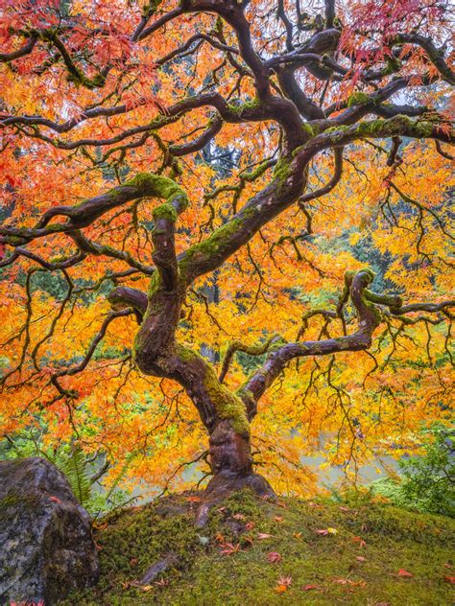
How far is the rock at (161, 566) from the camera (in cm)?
222.9
